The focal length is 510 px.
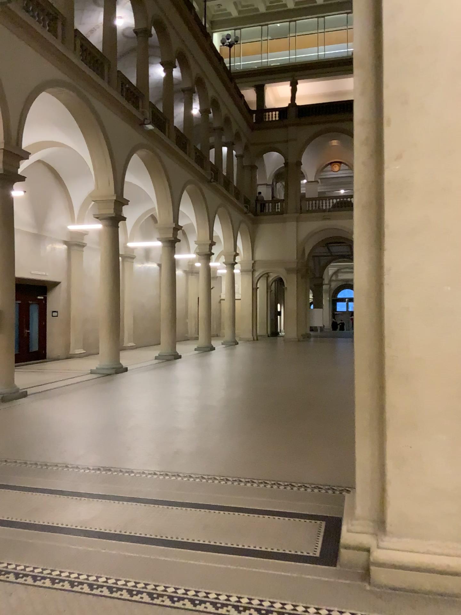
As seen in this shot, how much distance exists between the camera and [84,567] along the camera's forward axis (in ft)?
10.4

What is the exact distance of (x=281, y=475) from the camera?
4801 mm

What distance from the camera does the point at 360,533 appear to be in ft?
10.4

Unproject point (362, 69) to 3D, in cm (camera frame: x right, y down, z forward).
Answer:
(86, -149, 329)

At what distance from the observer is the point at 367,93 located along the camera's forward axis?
10.7ft

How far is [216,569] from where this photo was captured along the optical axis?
10.4ft

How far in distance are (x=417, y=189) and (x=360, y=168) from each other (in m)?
0.41

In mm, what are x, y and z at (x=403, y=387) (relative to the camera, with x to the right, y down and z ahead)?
(1038, 513, 3049)

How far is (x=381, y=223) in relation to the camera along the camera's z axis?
3.12 metres

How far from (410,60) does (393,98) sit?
243mm

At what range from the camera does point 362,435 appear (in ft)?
10.6

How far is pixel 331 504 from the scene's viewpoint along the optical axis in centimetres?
418

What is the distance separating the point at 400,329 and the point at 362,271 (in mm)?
448

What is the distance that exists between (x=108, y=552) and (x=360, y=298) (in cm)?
235

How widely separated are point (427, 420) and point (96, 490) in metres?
2.96

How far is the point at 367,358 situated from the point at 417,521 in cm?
99

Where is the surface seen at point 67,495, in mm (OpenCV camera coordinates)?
(-1394, 1667, 4387)

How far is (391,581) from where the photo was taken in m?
2.96
